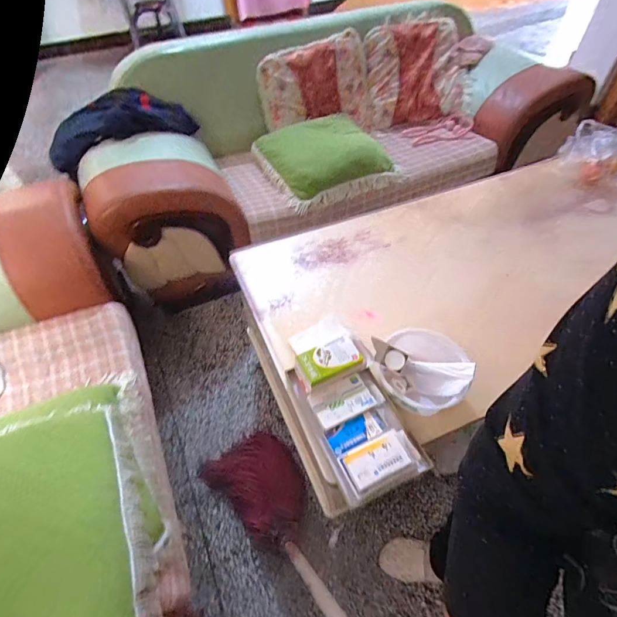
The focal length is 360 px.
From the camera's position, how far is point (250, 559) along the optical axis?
0.969 meters

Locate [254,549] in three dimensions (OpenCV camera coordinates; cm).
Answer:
(-15.5, 68.4, 98.5)

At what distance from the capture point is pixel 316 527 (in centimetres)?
102.0

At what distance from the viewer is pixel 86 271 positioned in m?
1.127

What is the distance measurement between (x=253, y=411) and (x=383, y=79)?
170.8 centimetres

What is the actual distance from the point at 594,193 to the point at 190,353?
1.512 m

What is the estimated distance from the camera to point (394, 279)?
106.6 centimetres

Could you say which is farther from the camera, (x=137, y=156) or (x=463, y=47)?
(x=463, y=47)

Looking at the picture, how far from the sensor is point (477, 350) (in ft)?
2.816

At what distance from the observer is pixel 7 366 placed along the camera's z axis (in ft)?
3.255

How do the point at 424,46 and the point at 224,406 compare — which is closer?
the point at 224,406

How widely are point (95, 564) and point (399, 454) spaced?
53.1cm

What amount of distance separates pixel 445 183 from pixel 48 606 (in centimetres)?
185.5

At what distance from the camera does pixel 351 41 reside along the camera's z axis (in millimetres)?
1718

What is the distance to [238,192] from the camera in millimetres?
1510

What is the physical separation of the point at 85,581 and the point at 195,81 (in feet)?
5.536

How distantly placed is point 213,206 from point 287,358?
703 mm

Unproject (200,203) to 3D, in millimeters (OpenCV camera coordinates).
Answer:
(-376, -364, 1262)

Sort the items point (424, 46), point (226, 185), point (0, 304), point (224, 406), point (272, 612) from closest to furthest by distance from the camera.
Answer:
point (272, 612) → point (0, 304) → point (224, 406) → point (226, 185) → point (424, 46)

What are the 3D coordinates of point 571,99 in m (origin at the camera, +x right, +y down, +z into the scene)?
(1.258, -0.997, 1.811)

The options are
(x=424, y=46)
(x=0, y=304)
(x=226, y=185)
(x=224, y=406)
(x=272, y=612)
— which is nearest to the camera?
(x=272, y=612)

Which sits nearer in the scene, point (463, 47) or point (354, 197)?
point (354, 197)

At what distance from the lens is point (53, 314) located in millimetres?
1101
